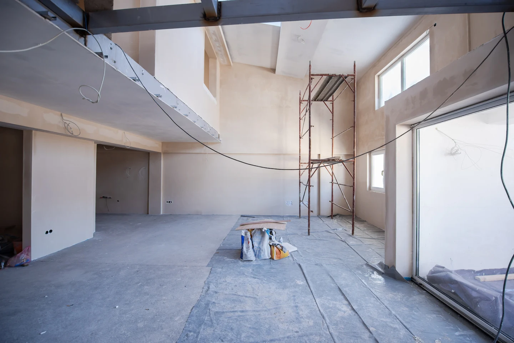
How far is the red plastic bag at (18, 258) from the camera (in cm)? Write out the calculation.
Opposite edges: (6, 266), (30, 249)
Actual size ≈ 39.7 cm
Size in pixels = √((30 − 6)² + (266 − 249)²) = 29 px
Focal length ≈ 210 px
Depth = focal length × actual size ÷ size in pixels = 210 × 39.7 ÷ 29 = 287.5 cm
